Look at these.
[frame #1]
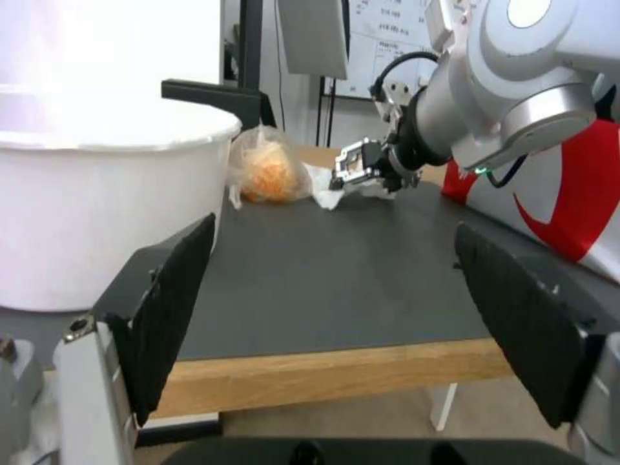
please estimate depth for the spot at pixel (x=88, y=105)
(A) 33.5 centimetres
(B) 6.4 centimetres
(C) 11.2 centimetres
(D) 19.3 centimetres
A
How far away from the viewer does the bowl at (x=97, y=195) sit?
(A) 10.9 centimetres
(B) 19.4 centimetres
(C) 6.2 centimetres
B
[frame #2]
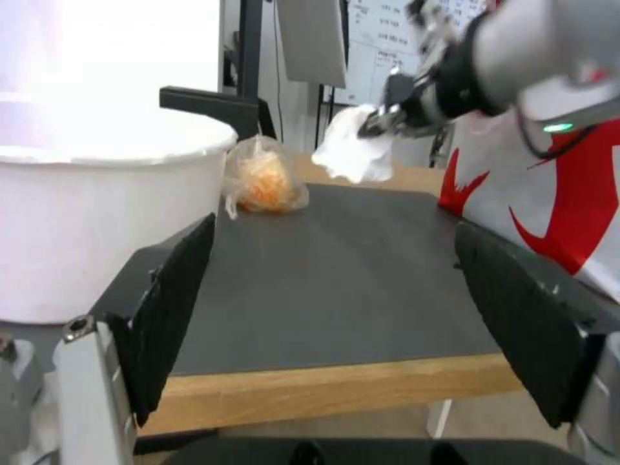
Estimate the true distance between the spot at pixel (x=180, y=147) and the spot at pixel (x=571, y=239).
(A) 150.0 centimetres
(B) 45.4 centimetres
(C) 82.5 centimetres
B
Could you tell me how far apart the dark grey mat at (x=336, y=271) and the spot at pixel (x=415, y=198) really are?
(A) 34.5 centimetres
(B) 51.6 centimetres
A
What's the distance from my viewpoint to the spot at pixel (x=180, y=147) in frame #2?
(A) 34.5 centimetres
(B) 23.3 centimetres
A
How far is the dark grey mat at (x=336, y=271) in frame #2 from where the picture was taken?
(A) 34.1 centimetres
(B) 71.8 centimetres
A
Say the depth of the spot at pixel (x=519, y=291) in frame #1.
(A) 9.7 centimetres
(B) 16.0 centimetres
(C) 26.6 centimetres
A
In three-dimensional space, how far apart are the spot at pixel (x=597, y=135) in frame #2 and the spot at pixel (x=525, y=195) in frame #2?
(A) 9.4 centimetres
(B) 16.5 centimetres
A
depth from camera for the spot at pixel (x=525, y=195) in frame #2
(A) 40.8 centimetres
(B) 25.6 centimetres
A
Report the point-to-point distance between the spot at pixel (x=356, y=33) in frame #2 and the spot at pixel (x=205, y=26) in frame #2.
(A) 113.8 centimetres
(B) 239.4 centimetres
B
